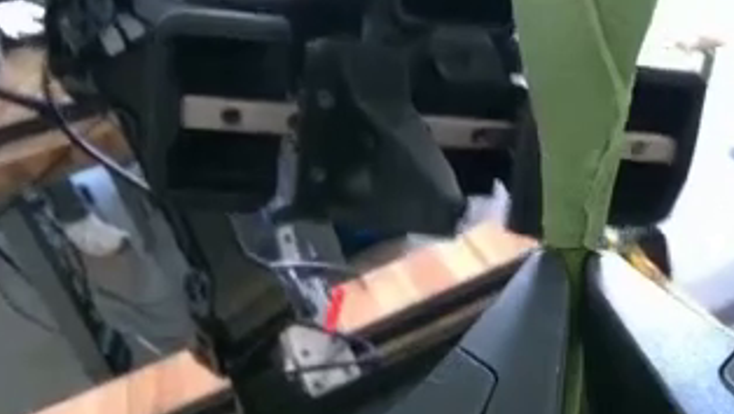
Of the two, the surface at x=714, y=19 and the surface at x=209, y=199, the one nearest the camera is the surface at x=209, y=199.
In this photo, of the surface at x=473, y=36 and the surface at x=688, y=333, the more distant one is the surface at x=473, y=36.
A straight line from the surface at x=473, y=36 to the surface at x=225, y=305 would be 0.460 m long.
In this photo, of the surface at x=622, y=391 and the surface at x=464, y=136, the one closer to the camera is the surface at x=622, y=391.
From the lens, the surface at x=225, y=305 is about 0.674 m away.
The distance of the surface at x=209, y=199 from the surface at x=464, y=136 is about 0.084 m.
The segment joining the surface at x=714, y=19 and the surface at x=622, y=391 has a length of 3.773 m.
